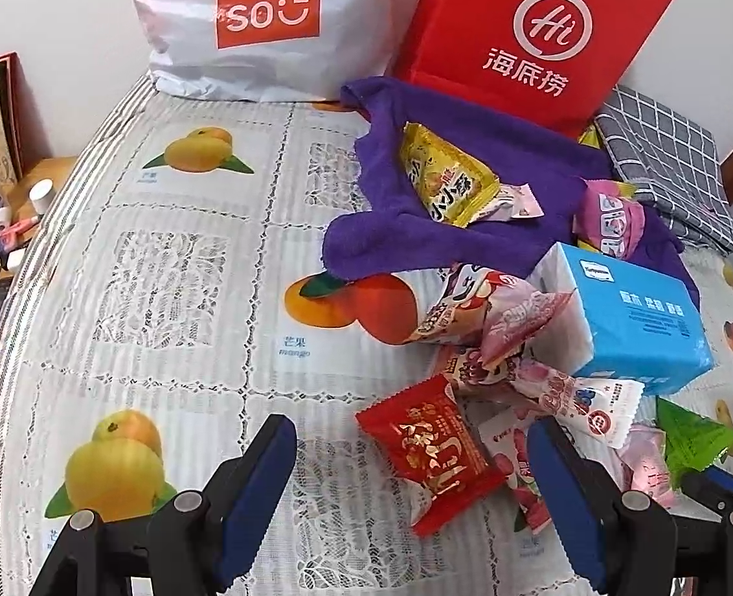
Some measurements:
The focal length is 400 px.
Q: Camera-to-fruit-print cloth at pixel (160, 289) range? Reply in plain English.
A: 21.6 cm.
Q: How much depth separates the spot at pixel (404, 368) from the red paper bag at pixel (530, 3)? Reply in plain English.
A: I'd say 5.3 cm.
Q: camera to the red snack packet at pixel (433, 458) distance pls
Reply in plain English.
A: The camera is 18.0 cm from the red snack packet at pixel (433, 458).
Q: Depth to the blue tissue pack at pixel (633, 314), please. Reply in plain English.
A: Estimated at 21.7 cm.
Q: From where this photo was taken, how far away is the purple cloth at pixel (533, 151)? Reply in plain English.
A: It's roughly 40.5 cm from the lens.
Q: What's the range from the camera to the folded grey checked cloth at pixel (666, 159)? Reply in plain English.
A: Close to 44.0 cm.
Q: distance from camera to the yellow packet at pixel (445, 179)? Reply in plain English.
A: 27.2 cm or so.
